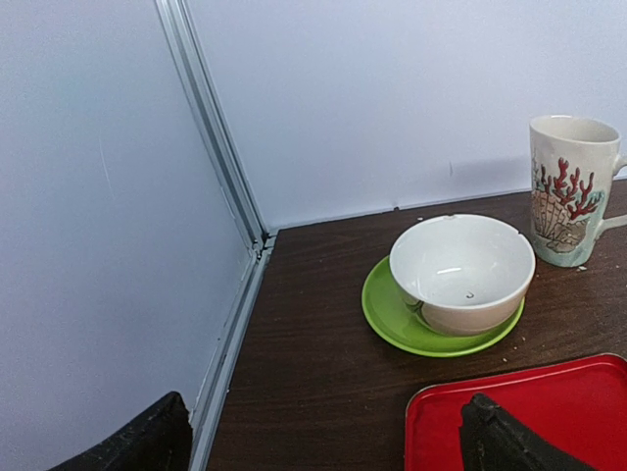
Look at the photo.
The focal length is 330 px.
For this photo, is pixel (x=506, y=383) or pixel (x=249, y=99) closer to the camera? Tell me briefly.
Pixel (x=506, y=383) is closer to the camera.
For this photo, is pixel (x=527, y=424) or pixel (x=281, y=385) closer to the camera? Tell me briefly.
Pixel (x=527, y=424) is closer to the camera.
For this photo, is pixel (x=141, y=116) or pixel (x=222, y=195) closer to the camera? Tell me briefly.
Pixel (x=141, y=116) is closer to the camera.
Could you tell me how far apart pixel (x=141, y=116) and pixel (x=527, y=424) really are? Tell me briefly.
16.8 inches
